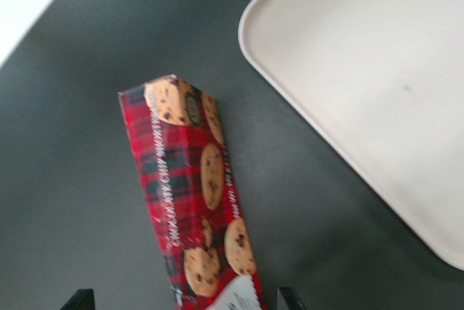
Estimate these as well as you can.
Input: Along the line the hand is pointing, how far ahead of the fingertips does the cream-white tray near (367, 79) lie?
Output: 9.3 centimetres
Input: Does the TCP fall short of the box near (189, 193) after 10 centimetres along its heading?
Output: no
Input: What's the planar correction from the current tool axis to the cream-white tray?
Output: 13.4 centimetres to the right, then 12.1 centimetres up
